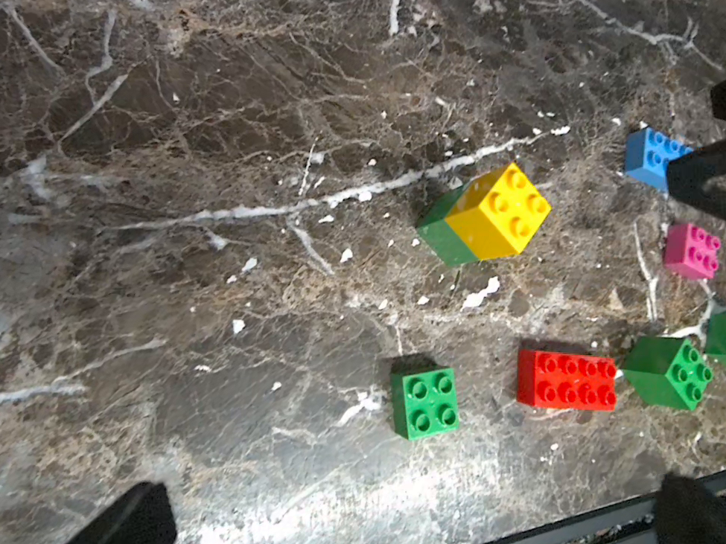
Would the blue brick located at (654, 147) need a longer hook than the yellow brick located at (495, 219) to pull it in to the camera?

yes

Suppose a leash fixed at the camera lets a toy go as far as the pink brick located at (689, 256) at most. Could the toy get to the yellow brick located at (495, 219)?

yes

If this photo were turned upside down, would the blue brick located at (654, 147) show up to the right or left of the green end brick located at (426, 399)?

left

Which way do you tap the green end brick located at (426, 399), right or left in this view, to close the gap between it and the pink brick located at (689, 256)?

right

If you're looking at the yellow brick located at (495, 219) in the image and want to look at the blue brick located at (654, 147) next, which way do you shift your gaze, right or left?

right

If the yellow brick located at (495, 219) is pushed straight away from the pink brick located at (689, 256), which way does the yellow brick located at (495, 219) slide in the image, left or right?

left

